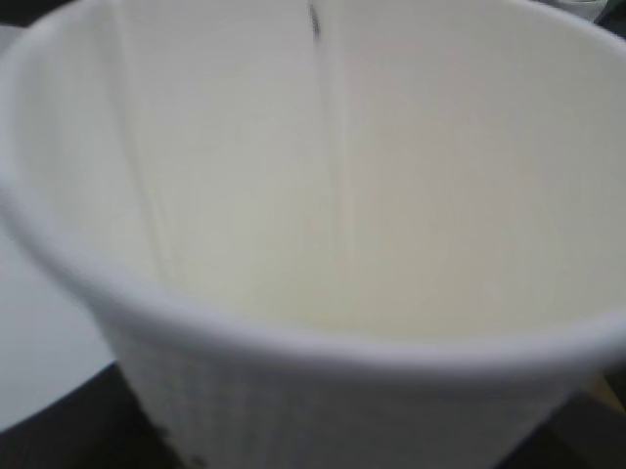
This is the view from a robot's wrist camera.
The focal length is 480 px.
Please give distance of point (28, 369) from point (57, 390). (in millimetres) It comes to 28 mm.
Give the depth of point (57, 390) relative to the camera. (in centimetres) Point (57, 390) sits about 28.8 cm away.
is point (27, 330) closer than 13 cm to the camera no
